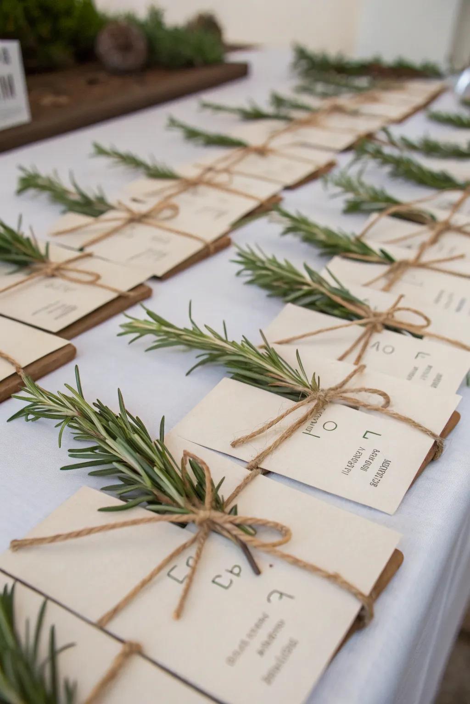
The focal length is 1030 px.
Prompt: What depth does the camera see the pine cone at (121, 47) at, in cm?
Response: 93.2

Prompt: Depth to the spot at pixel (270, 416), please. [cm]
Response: 41.9

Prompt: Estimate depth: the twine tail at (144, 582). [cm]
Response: 34.3

